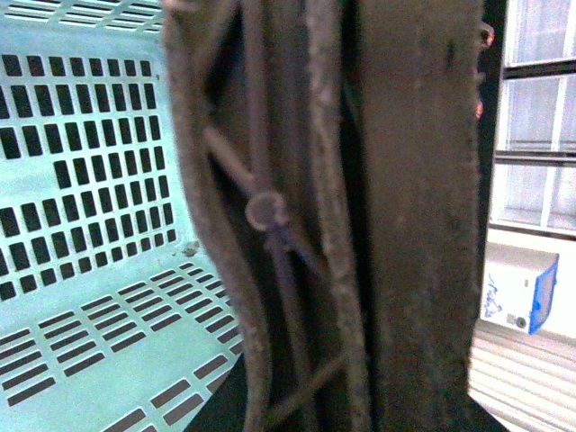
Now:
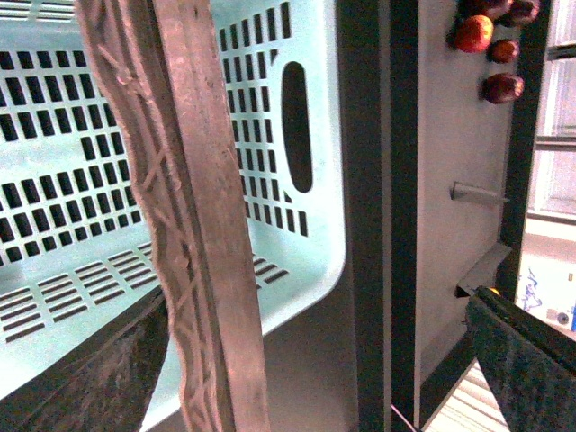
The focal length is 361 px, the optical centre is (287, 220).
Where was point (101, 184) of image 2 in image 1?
[76, 217]
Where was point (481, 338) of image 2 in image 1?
on the gripper
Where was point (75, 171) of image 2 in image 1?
[44, 201]
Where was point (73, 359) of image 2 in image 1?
on the gripper
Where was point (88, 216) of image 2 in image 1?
[58, 255]
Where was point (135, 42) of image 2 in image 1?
moved
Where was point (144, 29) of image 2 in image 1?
moved
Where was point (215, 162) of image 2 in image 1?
moved
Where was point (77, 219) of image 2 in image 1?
[45, 259]
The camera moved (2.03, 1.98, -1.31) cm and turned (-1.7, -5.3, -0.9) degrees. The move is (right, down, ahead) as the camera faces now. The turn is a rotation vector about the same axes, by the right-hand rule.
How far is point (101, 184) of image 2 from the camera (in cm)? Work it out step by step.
Match in image 1: (76, 217)
Lens distortion: small
Corrected for the turn = (76, 217) rotated by (1.7, 5.3, 0.9) degrees = (119, 204)
Disparity in y = 204 − 184 = 20 px
Pixels from centre = 204 − 220 = -16 px
Depth = (focal length × move down − pixels from centre × move ahead) / disparity = (361 × 1.98 − (-16) × (-1.31)) / 20 = (714.78 − 20.96) / 20 = 693.82 / 20 = 34.7 cm
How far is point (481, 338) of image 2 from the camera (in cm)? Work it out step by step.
Match in image 1: it moves with the camera, so can't triangulate
Depth by eye ≈ 9.2 cm
